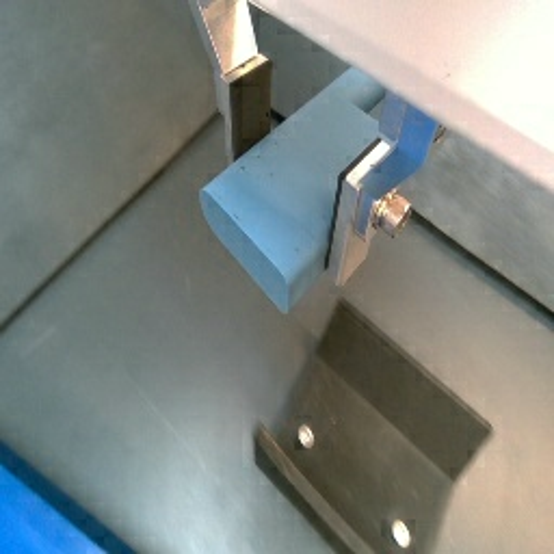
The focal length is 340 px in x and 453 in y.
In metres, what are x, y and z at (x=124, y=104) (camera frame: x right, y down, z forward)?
(-0.137, -0.122, 0.314)

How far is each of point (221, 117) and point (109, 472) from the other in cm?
28.5

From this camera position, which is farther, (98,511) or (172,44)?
(172,44)

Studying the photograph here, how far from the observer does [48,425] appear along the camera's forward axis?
24.9 cm

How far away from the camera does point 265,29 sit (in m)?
0.37

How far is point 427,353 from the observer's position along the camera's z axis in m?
0.28

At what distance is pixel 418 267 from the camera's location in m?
0.31

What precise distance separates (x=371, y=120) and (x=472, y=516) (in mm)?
216

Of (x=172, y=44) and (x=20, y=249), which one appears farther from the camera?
(x=172, y=44)

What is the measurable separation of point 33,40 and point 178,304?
19.7 cm

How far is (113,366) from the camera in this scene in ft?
0.88

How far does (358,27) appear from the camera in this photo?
7.3cm

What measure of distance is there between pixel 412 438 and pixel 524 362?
11.9 cm

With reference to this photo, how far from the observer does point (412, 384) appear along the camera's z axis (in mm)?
239

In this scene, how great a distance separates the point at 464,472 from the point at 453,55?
252 mm

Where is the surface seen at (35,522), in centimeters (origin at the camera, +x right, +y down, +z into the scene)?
(-12.7, 9.9, 18.2)

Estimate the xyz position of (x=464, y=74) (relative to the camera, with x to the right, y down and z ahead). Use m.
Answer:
(0.036, -0.028, 0.062)

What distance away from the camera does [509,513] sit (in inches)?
9.26

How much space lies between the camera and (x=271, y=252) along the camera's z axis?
0.429 ft

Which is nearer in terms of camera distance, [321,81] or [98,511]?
[98,511]

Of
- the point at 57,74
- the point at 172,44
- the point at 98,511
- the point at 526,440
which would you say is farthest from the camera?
the point at 172,44

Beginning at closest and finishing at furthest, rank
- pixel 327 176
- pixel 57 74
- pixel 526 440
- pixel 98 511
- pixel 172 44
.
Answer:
pixel 327 176
pixel 98 511
pixel 526 440
pixel 57 74
pixel 172 44

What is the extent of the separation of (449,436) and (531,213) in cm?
16.9
